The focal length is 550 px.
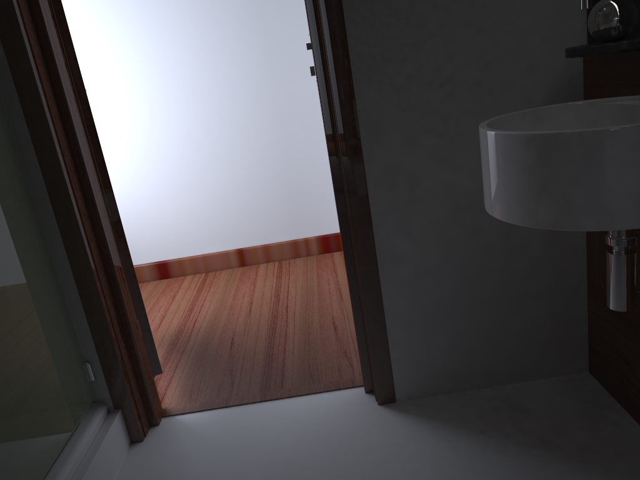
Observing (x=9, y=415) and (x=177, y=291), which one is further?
(x=177, y=291)

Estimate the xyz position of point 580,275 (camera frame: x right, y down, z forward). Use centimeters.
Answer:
(77, 11, 163)

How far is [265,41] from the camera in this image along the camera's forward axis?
2.91m

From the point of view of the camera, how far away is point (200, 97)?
298cm

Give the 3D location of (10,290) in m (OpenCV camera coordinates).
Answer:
(-0.75, 0.12, 1.34)

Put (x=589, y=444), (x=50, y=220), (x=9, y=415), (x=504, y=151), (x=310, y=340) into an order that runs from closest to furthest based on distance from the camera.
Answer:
1. (x=504, y=151)
2. (x=9, y=415)
3. (x=589, y=444)
4. (x=50, y=220)
5. (x=310, y=340)

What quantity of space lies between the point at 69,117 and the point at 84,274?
1.45 feet

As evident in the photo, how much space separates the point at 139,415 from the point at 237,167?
1.66m

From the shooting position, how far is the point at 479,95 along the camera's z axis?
4.84 feet

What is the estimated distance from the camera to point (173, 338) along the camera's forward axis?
8.02ft

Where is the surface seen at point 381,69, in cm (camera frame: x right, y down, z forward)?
(16, -45, 145)

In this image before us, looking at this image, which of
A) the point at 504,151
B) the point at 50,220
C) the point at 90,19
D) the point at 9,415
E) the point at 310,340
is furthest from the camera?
the point at 90,19

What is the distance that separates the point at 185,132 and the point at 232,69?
1.42ft

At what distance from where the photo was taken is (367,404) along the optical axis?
175 centimetres

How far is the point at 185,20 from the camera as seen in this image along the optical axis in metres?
2.87

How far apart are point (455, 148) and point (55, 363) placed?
1227 millimetres

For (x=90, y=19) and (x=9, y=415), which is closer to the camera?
(x=9, y=415)

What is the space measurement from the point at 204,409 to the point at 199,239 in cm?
150

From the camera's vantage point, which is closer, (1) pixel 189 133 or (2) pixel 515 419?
(2) pixel 515 419

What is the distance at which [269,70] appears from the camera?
116 inches

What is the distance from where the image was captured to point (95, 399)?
1.70 m

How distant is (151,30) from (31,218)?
1735mm

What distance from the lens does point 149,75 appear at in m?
2.94
